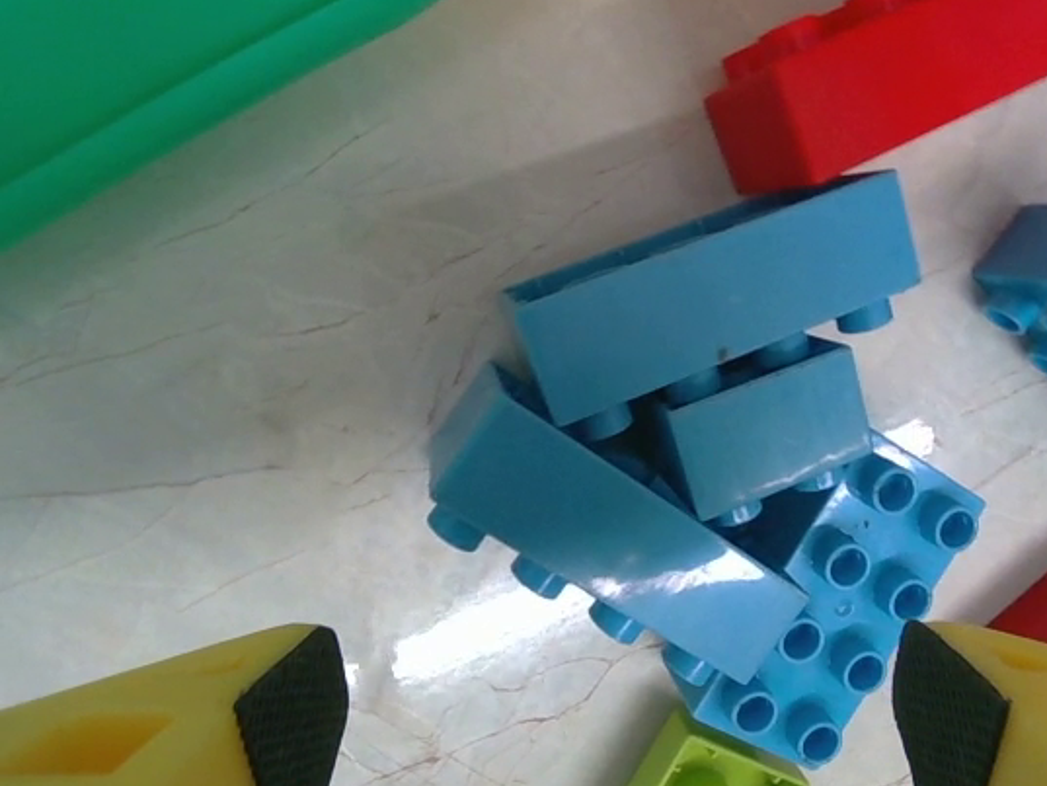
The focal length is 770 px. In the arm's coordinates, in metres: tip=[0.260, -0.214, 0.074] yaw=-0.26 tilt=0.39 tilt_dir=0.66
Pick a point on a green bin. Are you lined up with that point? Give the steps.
Green bin: at (174, 2)
Spot straight below the gripper: (576, 578)
Offset right in the picture: about -0.047 m
Offset up in the picture: about 0.078 m
Picture right, in the arm's axes = (cos(yaw), sin(yaw)) = (cos(-0.26), sin(-0.26)) = (0.966, -0.257)
Picture up, in the arm's axes = (-sin(yaw), cos(yaw)) = (0.257, 0.966)
Move = offset right * picture right + offset up * picture up = -0.047 * (0.966, -0.257) + 0.078 * (0.257, 0.966) = (-0.025, 0.087) m
New position = tip + move = (0.260, -0.214) + (-0.025, 0.087) = (0.235, -0.127) m
Distance to move = sqrt((-0.025)^2 + 0.087^2) = 0.091 m
Lined up (within 0.02 m)? 0.091 >= 0.02, so no
